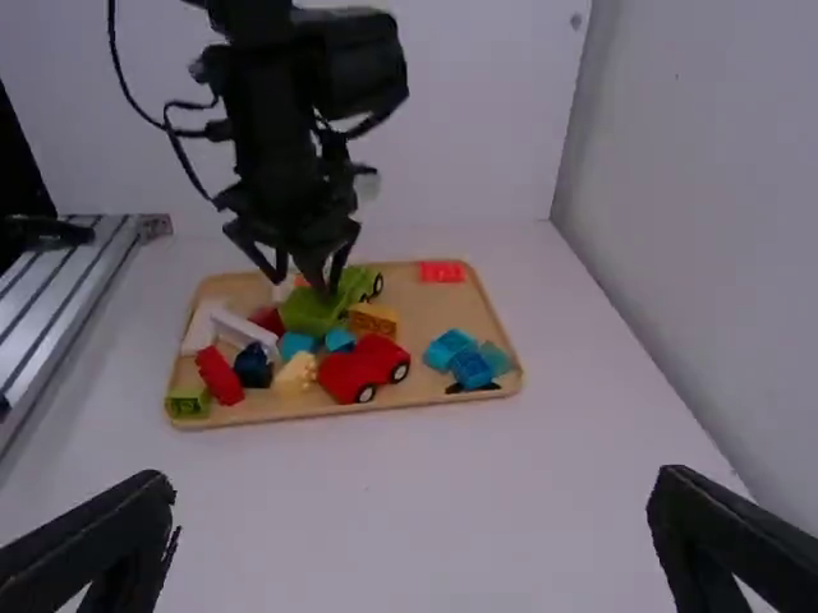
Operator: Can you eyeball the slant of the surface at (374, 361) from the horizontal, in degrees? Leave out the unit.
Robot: 5
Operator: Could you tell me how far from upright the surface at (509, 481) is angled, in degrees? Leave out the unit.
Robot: 90
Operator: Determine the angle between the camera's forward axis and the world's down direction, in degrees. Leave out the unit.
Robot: 53
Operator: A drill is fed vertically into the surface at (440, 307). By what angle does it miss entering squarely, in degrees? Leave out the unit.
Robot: 0
